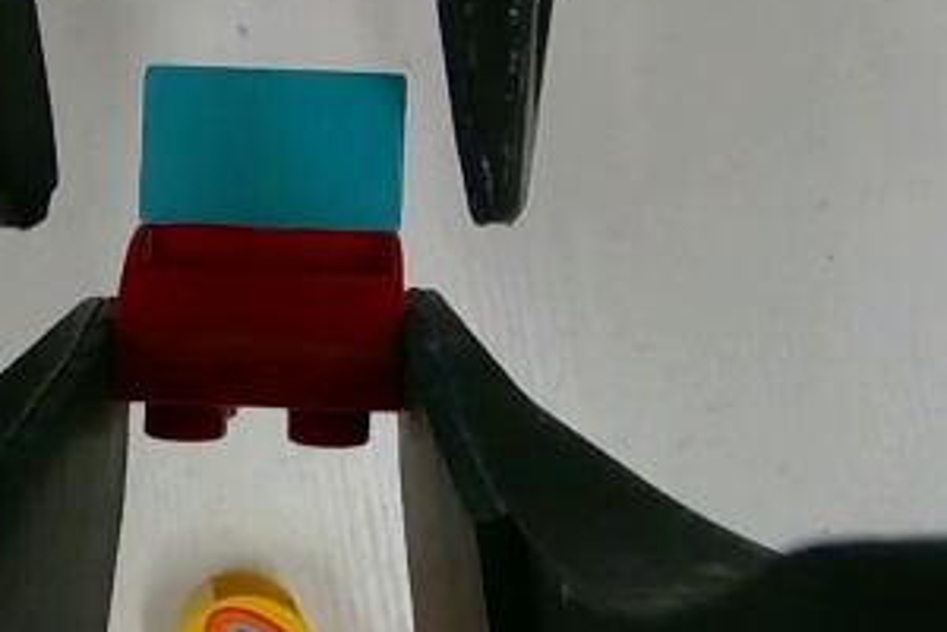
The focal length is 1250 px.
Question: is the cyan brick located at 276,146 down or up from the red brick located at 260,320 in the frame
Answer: up

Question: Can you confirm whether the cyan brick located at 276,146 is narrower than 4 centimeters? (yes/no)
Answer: yes

